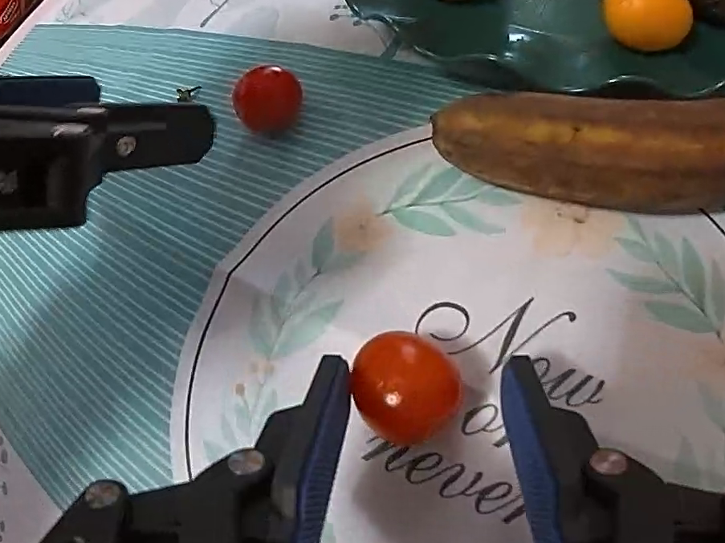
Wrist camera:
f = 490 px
**Question:** Which lateral direction should the browned banana be displaced in so that it is horizontally centred in the frame, the camera remaining stationary?
**Answer:** left

**Question:** Can you tell me if the green plate at [552, 42] is right or left of the cherry tomato at [405, 385] in this shot?
**Answer:** right

**Question:** So to get the green plate at [552, 42] to the cherry tomato at [405, 385], are we moving it closer to the camera or farther from the camera?
**Answer:** closer

**Question:** Is the cherry tomato at [405, 385] thinner than 2.3 in across? Write 1 for yes and 0 for no.
**Answer:** 1

**Question:** The green plate at [552, 42] won't move. To reach it, does the cherry tomato at [405, 385] go up or down in the image?
**Answer:** up

**Question:** Toward the browned banana in the image: is the cherry tomato at [405, 385] moved up or down?
**Answer:** up

